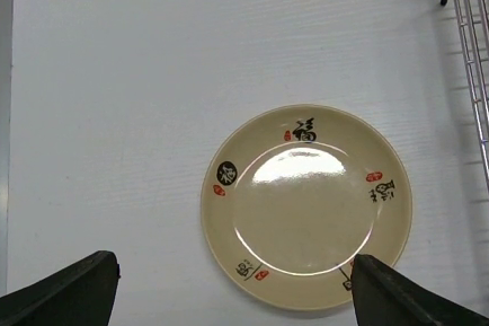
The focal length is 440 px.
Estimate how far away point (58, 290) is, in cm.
10.8
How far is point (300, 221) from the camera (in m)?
0.330
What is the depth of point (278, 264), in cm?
32.6
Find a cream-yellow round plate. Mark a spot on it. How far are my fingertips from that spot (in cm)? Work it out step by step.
Where the fingertips would meet: at (231, 263), depth: about 14.9 cm
Cream-yellow round plate: at (307, 190), depth: about 33.4 cm
Forward = object depth - fingertip depth = 33.4 - 14.9 = 18.5 cm
Right of the fingertips: about 5.0 cm
Down from the fingertips: about -3.5 cm
Straight-line distance = sqrt(forward^2 + right^2 + down^2) = sqrt(18.5^2 + 5.0^2 + (-3.5)^2) = 19.5 cm
